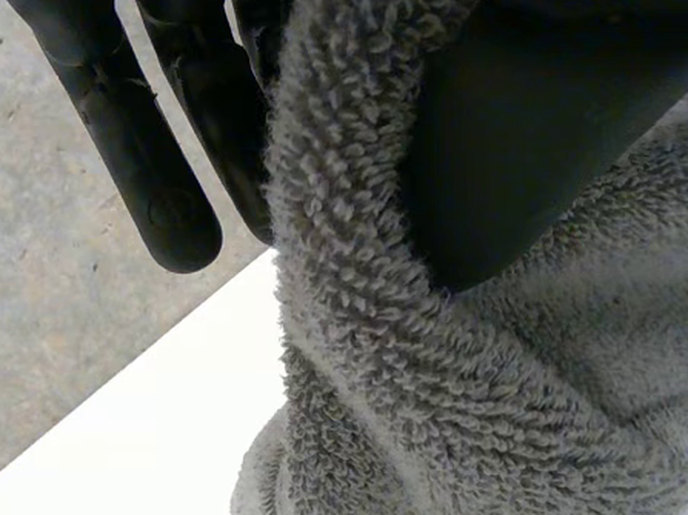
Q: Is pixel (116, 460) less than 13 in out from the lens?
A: no
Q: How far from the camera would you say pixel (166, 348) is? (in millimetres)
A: about 607 mm
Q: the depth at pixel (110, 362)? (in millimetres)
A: about 635 mm
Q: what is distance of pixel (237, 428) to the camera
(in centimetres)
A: about 38.2 cm
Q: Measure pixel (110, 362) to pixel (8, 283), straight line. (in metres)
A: about 0.125 m
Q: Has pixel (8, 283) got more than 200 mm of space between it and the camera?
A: yes
